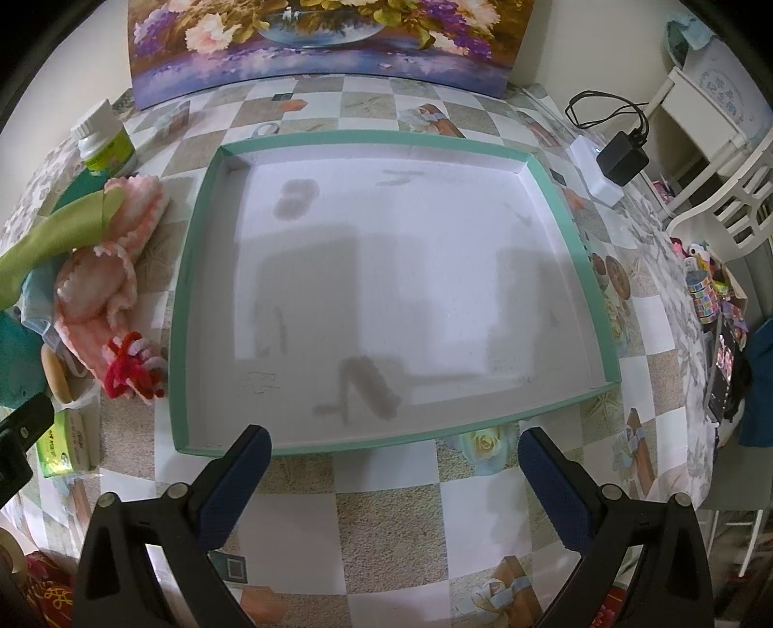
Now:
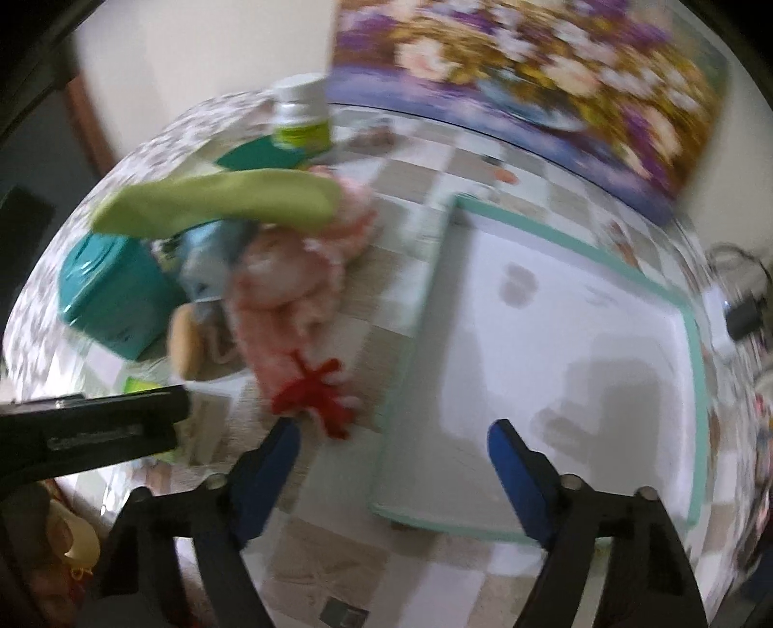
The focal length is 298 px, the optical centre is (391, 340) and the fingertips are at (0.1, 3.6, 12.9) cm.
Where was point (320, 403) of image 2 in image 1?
[130, 373]
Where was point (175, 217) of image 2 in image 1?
[11, 284]
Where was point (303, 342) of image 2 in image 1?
[117, 330]
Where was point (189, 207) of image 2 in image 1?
[14, 271]
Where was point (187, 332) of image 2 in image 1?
[50, 362]
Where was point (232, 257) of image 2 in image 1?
[51, 290]
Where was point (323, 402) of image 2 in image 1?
[131, 371]
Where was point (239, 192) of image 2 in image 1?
[39, 241]
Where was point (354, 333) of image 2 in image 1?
[161, 304]
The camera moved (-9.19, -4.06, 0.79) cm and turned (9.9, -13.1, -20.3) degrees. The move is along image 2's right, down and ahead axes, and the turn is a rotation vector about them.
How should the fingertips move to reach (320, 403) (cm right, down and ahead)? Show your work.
Same point in image 1: (130, 373)
Lens distortion: too large to triangulate
Depth ≈ 16.8 cm
Right of the camera ≈ -4.1 cm
Down from the camera ≈ 3.7 cm
Offset = (right, down, depth) - fingertips = (-4.1, 3.7, 16.8) - (0.1, 3.6, 12.9) = (-4.2, 0.1, 3.9) cm
Between the fingers? no
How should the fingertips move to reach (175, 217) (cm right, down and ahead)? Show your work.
Same point in image 1: (11, 284)
Lens distortion: too large to triangulate
Depth ≈ 11.5 cm
Right of the camera ≈ -11.3 cm
Down from the camera ≈ -6.4 cm
Offset = (right, down, depth) - fingertips = (-11.3, -6.4, 11.5) - (0.1, 3.6, 12.9) = (-11.4, -10.0, -1.4) cm
Between the fingers? no
